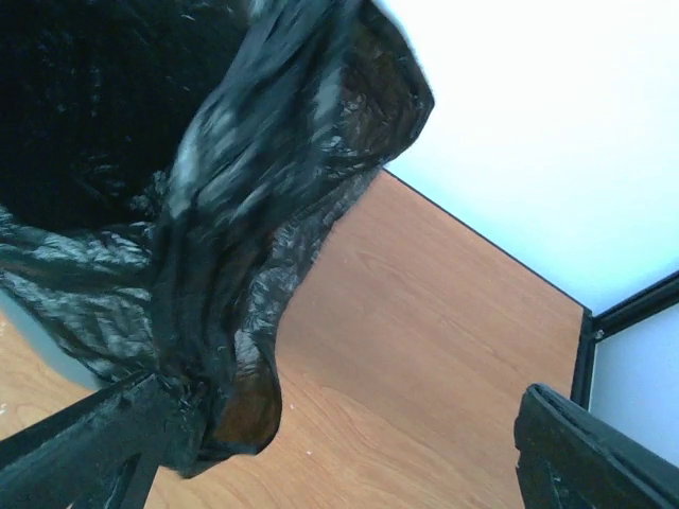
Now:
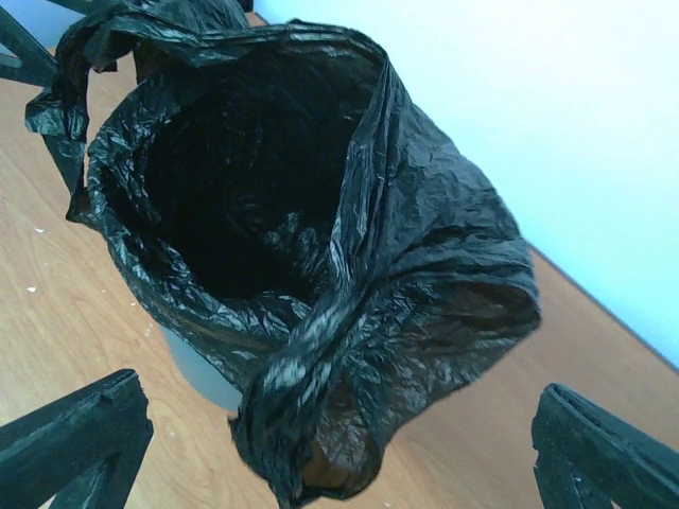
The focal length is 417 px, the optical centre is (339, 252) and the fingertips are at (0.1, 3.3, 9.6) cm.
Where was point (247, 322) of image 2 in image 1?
[86, 248]
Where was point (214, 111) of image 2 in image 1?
[26, 42]
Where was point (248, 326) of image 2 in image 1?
[88, 252]
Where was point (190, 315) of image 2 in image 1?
[8, 253]
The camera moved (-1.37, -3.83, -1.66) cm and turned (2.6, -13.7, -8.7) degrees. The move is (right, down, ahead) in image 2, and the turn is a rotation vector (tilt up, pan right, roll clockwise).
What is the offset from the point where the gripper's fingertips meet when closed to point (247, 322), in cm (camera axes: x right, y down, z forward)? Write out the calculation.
Same point in image 1: (86, 248)
Lens distortion: small
With the camera's turn undone = (86, 248) rotated by (-2.6, 13.7, 8.7) degrees = (209, 239)
Disparity in y = 239 - 322 = -83 px
Pixels from centre = 239 - 252 = -13 px
Depth = (focal length · move down - pixels from centre · move ahead) / disparity = (417 · (-3.83) - (-13) · (-1.66)) / (-83) = (-1597.11 - 21.58) / (-83) = -1618.69 / (-83) = 19.5 cm
Right of the camera = (x - centre x) · depth / focal length = (247 - 339) · 19.5 / 417 = -4.3 cm
Down from the camera = (y - centre y) · depth / focal length = (322 - 252) · 19.5 / 417 = 3.3 cm
Offset = (right, down, depth) - fingertips = (-4.3, 3.3, 19.5) - (0.1, 3.3, 9.6) = (-4.4, 0.0, 9.9) cm
Between the fingers? no
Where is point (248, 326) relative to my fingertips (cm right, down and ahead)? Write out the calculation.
Same point in image 1: (88, 252)
Lens distortion: small
With the camera's turn undone = (88, 252) rotated by (-2.6, 13.7, 8.7) degrees = (210, 243)
Disparity in y = 243 - 326 = -83 px
Pixels from centre = 243 - 252 = -9 px
Depth = (focal length · move down - pixels from centre · move ahead) / disparity = (417 · (-3.83) - (-9) · (-1.66)) / (-83) = (-1597.11 - 14.94) / (-83) = -1612.05 / (-83) = 19.4 cm
Right of the camera = (x - centre x) · depth / focal length = (248 - 339) · 19.4 / 417 = -4.2 cm
Down from the camera = (y - centre y) · depth / focal length = (326 - 252) · 19.4 / 417 = 3.4 cm
Offset = (right, down, depth) - fingertips = (-4.2, 3.4, 19.4) - (0.1, 3.3, 9.6) = (-4.3, 0.1, 9.8) cm
Between the fingers? no
